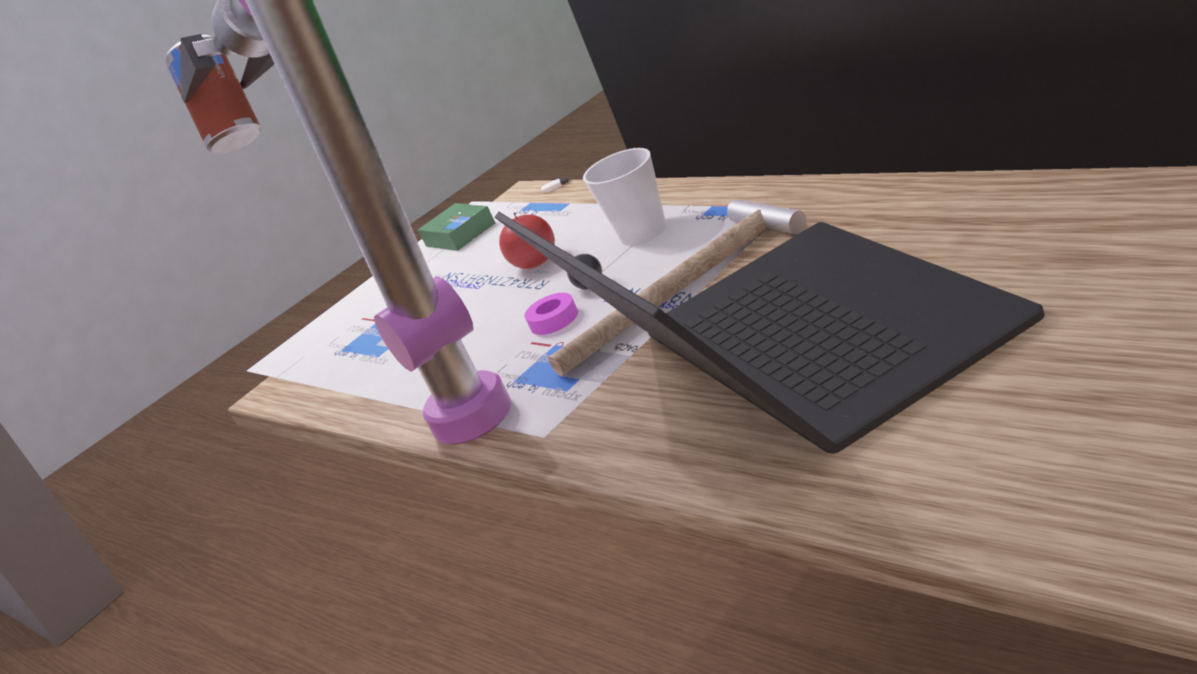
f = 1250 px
Need depth of the hammer located at (684, 274) from the camera. Give it in m.
1.39m
How far does the camera sit from the box located at (456, 227)? Give it in m.
1.76m
what is distance between the hammer located at (684, 274) and the box located at (456, 227)
Give it in m.
0.48m
